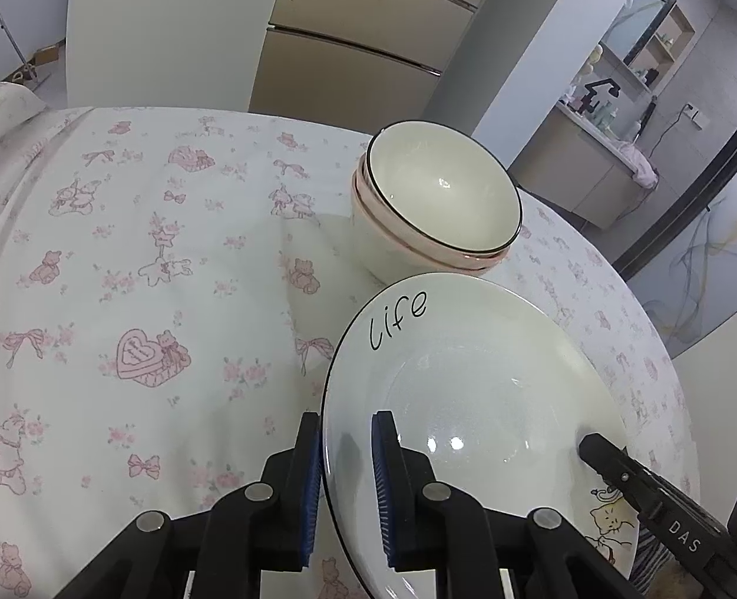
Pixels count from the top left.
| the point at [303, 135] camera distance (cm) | 38 |
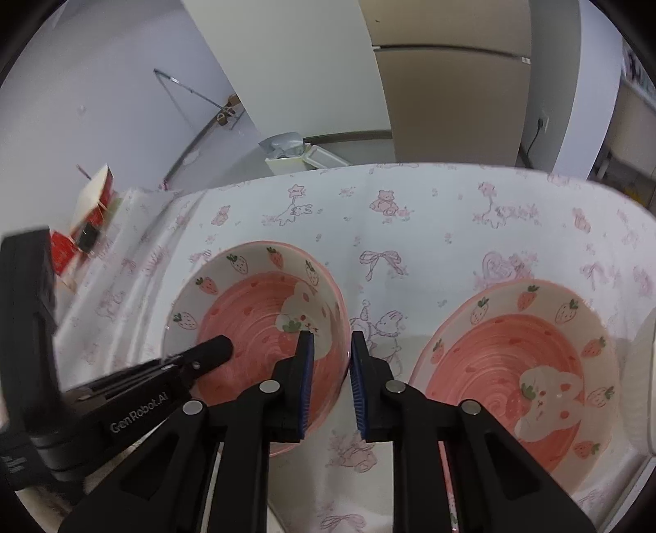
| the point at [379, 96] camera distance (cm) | 112 |
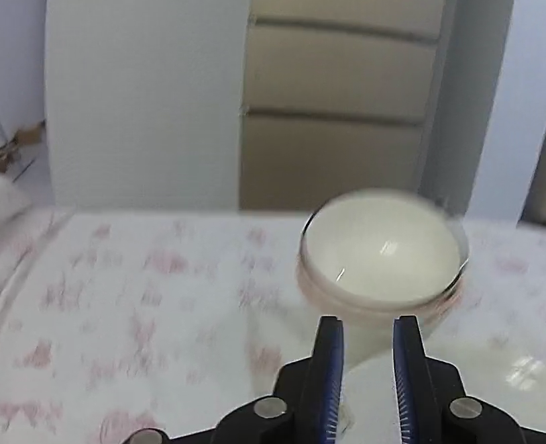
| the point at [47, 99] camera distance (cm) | 156 |
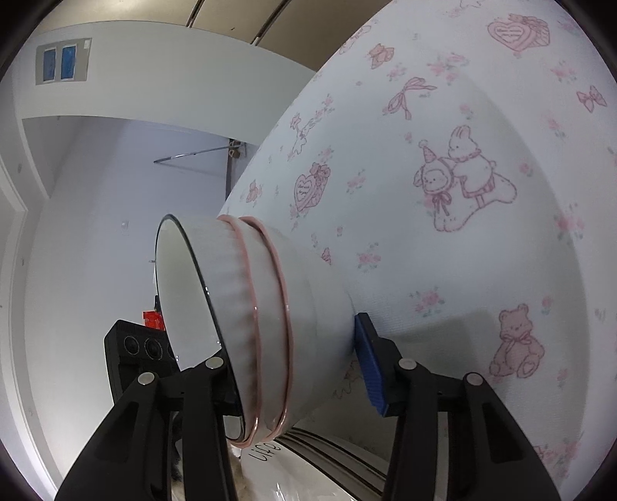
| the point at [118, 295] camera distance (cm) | 183 |
